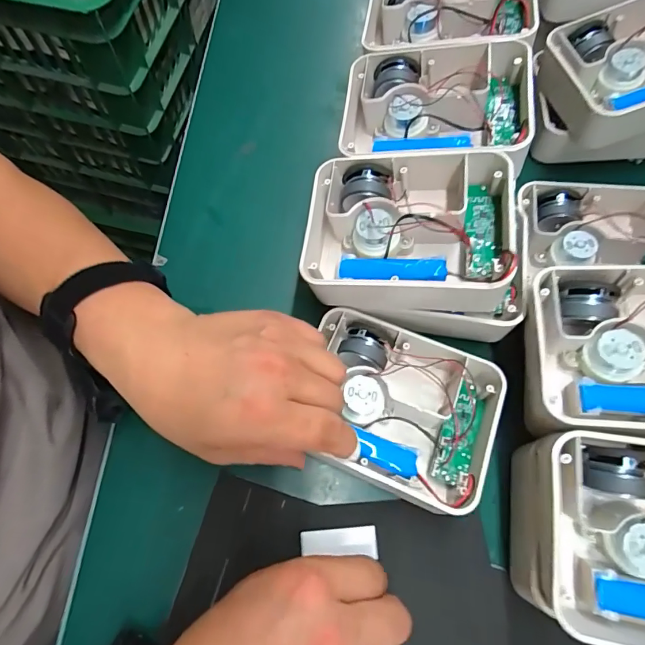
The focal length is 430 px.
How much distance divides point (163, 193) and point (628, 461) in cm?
60.9

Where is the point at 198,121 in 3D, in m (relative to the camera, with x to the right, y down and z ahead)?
(-0.136, -0.220, 0.452)

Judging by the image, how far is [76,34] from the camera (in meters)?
0.372

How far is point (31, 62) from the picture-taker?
0.436 metres

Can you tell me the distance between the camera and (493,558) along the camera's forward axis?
11.82 inches

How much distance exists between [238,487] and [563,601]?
0.198 m

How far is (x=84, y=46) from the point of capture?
1.271 ft

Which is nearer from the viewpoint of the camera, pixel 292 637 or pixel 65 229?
pixel 292 637

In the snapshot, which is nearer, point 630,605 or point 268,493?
point 630,605

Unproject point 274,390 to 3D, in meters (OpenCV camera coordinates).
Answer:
(-0.025, 0.034, 0.217)

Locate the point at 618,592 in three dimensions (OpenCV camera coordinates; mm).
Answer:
(151, 137, 234)

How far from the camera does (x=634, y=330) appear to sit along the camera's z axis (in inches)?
10.23

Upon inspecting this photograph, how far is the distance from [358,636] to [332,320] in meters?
0.178

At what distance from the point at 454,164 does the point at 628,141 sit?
0.178 meters

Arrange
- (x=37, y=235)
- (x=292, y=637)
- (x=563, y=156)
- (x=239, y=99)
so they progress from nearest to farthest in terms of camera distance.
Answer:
(x=292, y=637) < (x=37, y=235) < (x=563, y=156) < (x=239, y=99)

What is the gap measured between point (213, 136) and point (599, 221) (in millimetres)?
369

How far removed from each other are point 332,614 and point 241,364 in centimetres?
12.9

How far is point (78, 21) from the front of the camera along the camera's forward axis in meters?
0.359

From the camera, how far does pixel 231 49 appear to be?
0.483 meters

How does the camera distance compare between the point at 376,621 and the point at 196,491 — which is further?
the point at 196,491

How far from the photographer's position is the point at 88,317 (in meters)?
0.235

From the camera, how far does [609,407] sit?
260 mm

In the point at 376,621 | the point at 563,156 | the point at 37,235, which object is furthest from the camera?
the point at 563,156
